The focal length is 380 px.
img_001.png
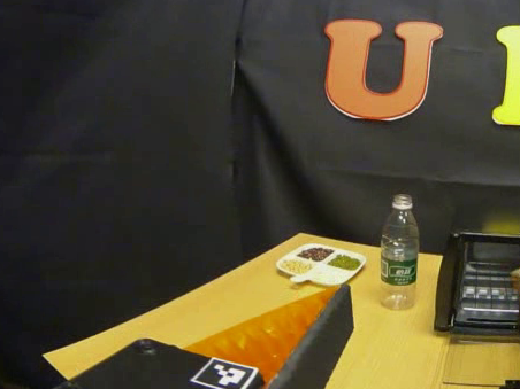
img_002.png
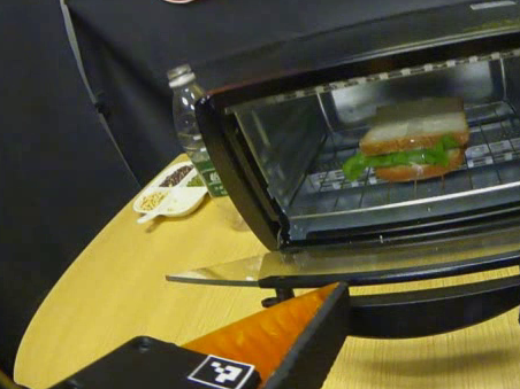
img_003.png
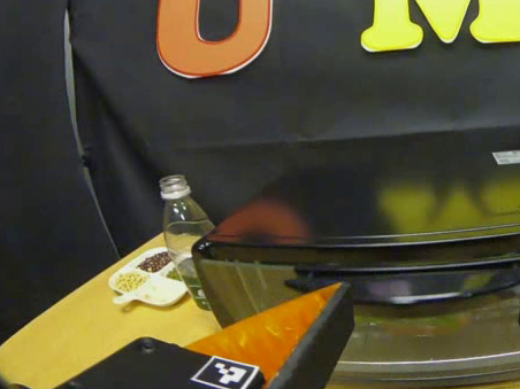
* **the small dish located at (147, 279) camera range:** 0.56 meters
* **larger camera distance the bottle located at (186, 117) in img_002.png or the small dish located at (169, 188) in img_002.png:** the small dish
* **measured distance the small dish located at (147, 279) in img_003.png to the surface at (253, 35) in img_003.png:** 0.53 meters
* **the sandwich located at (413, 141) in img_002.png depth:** 0.30 meters
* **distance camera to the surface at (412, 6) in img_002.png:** 0.54 meters
